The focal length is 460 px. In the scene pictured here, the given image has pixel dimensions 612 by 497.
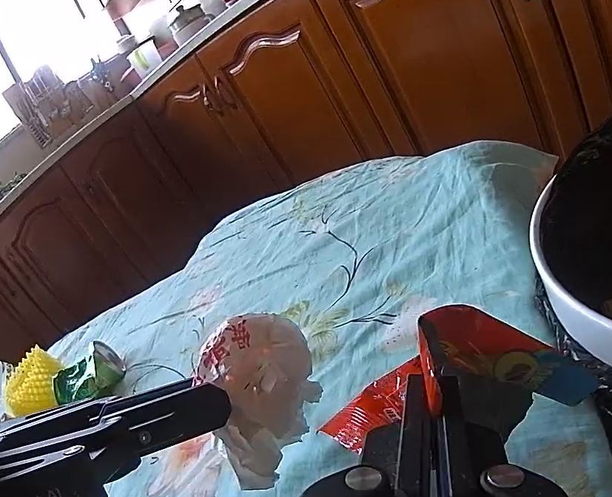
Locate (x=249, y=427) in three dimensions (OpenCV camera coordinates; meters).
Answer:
(-0.025, 0.071, 0.174)

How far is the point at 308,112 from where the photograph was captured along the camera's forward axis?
1.109 meters

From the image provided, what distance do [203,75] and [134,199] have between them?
1.743 ft

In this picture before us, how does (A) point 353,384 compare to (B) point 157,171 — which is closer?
(A) point 353,384

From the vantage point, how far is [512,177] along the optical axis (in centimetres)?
34.3

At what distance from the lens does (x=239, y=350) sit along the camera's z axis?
17.8cm

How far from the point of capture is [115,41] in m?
2.067

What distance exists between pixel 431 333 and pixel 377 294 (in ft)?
0.592

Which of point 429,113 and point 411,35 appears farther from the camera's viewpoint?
point 429,113

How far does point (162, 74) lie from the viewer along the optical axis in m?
1.336

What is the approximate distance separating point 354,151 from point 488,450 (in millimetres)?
1070

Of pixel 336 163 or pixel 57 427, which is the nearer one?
pixel 57 427

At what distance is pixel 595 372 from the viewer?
158 millimetres

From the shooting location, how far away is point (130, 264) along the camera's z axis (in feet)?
4.986

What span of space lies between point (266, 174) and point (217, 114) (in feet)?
0.779

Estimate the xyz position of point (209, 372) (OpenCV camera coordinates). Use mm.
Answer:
(-41, 49, 178)

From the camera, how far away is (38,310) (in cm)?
129.3
